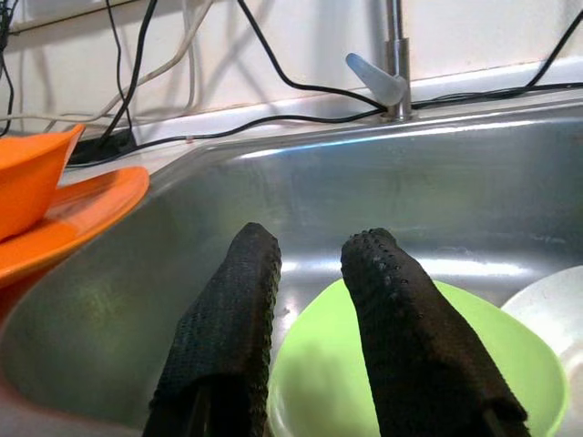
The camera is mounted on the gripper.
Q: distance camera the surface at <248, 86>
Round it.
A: 53 cm
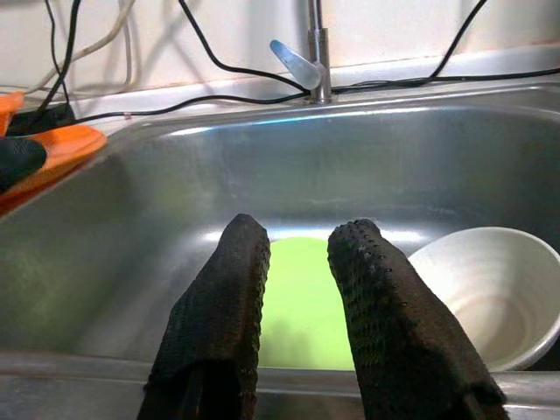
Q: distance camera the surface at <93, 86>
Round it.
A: 56 cm
